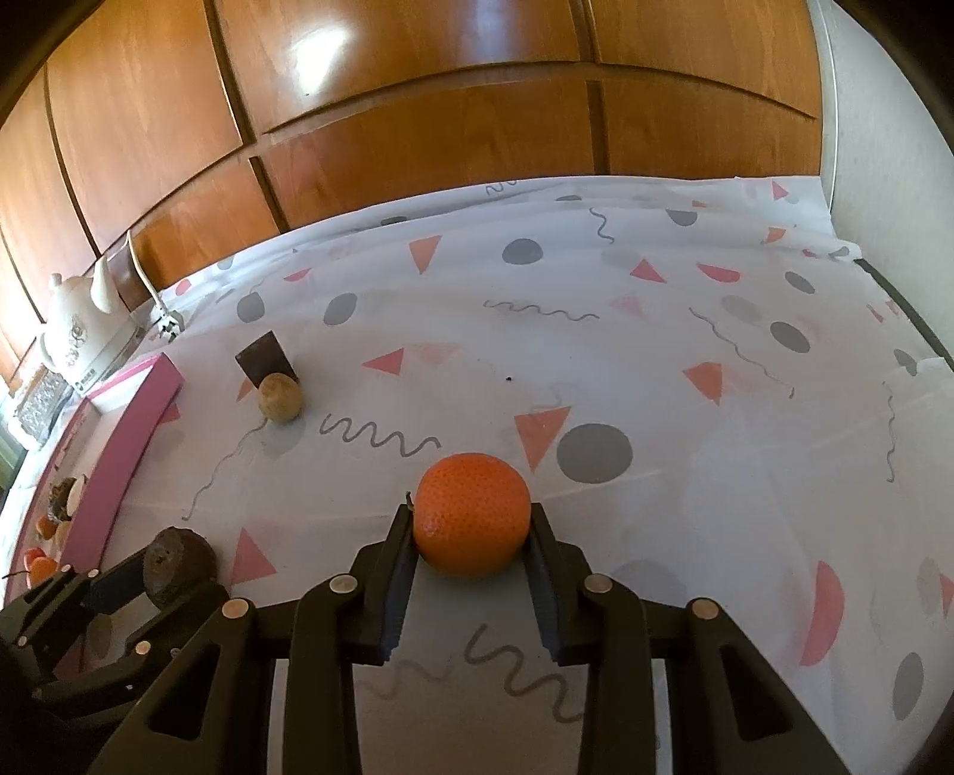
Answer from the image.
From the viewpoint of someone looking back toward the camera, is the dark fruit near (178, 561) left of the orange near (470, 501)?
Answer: no
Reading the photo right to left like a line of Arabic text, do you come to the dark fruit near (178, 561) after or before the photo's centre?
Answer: after
